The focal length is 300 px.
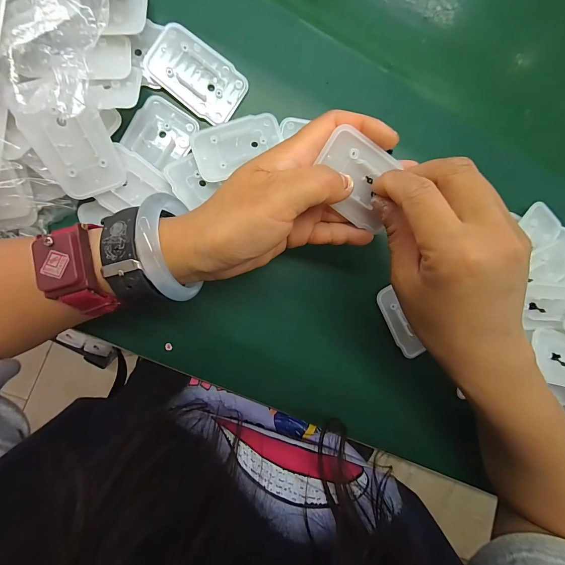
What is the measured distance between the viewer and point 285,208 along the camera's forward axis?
152 millimetres

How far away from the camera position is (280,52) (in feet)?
0.75

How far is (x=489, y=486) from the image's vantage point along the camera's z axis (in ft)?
0.88

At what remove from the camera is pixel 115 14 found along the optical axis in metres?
0.20

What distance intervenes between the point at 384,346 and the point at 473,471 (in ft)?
0.47

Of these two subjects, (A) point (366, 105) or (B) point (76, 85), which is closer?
(B) point (76, 85)

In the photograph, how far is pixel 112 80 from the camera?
0.20 meters

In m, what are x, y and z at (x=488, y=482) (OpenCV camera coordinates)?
(0.184, 0.178, 0.267)

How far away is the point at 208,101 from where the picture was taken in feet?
0.75

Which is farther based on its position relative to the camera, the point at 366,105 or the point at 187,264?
the point at 366,105

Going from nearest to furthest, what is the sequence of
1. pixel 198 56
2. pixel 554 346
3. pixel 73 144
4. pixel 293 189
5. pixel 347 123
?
pixel 293 189 < pixel 347 123 < pixel 73 144 < pixel 198 56 < pixel 554 346

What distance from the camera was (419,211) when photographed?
5.70 inches

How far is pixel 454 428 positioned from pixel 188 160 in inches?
12.59

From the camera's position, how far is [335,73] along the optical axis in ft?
0.78

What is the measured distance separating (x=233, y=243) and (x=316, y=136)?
7.8 cm

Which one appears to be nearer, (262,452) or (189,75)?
(262,452)

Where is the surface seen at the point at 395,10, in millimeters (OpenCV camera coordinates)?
(93, -224, 247)

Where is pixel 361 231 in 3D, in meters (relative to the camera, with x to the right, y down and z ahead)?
(0.053, -0.035, 0.202)

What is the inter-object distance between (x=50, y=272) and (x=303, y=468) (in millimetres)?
196

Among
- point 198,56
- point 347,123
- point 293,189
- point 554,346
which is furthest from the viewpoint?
point 554,346

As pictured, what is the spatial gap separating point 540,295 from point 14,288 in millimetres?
390

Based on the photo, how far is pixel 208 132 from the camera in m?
0.23

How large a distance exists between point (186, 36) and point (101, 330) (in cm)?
22.8
